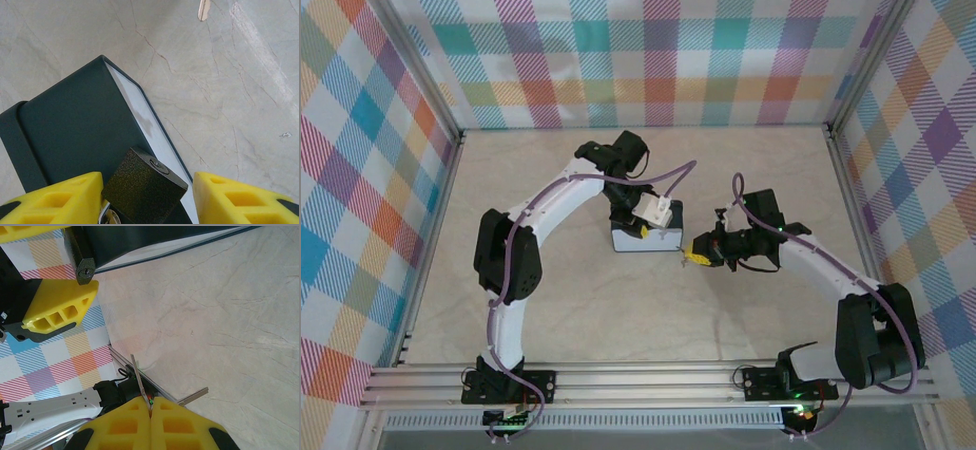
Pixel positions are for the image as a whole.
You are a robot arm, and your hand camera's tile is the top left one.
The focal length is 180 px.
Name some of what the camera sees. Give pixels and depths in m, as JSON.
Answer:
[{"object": "padlock", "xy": [140, 189], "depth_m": 0.077}]

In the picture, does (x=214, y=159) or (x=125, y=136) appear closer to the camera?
(x=125, y=136)

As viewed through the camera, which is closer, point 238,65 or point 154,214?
point 154,214

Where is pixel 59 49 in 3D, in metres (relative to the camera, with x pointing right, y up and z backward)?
(-0.116, 0.085, -0.243)

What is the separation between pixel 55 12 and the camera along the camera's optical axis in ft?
0.803

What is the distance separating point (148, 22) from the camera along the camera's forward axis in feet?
0.724

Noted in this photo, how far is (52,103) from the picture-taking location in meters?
0.108

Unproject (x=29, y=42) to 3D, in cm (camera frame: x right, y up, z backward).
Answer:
(-16.4, 9.8, -25.2)

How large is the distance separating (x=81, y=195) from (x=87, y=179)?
0.045 feet

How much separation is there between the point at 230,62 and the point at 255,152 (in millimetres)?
102

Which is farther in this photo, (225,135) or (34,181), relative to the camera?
(225,135)

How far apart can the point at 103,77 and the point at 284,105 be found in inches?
7.62

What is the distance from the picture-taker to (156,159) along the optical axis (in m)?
0.089

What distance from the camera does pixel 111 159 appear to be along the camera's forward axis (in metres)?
0.097

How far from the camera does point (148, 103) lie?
0.204m

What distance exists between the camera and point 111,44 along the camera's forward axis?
0.229 metres

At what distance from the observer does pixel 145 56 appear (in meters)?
0.221

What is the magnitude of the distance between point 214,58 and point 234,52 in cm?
2.2
